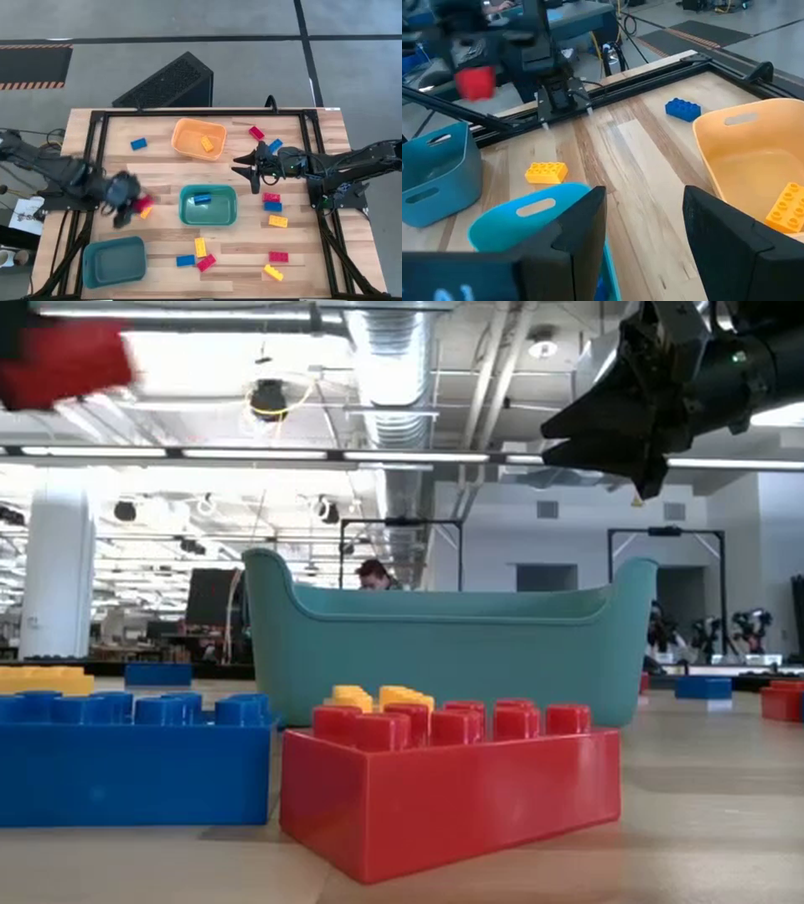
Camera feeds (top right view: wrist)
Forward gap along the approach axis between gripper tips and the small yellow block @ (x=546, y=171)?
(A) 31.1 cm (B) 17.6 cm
(A) 31.1 cm
